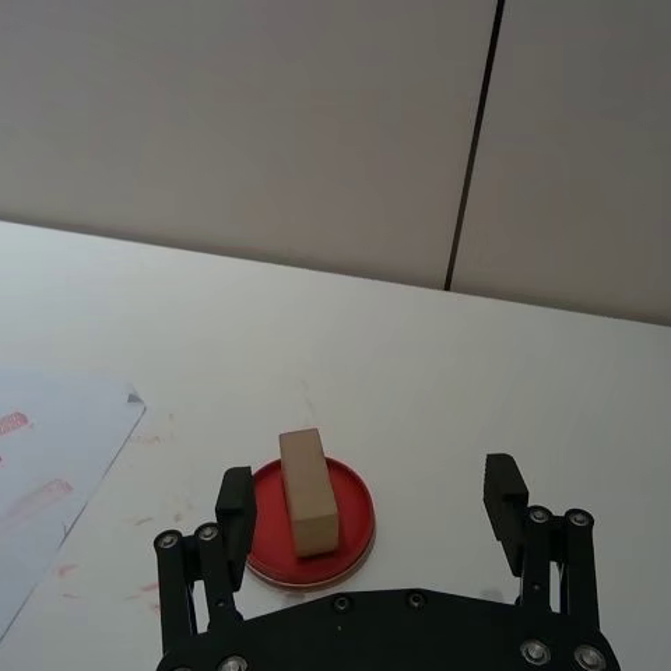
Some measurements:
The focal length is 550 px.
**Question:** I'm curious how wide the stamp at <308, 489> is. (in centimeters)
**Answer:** 1.9 centimeters

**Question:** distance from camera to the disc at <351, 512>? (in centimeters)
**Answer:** 26.1 centimeters

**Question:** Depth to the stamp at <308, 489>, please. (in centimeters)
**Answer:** 22.8 centimeters

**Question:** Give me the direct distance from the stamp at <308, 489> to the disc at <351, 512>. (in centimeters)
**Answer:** 4.2 centimeters

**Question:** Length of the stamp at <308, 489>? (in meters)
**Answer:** 0.053 meters

